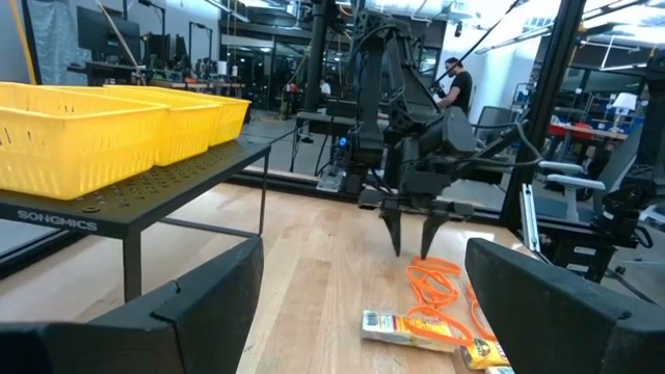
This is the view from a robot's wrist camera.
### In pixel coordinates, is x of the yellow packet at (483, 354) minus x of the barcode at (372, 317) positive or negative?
positive

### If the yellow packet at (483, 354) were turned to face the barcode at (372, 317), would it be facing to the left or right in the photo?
left

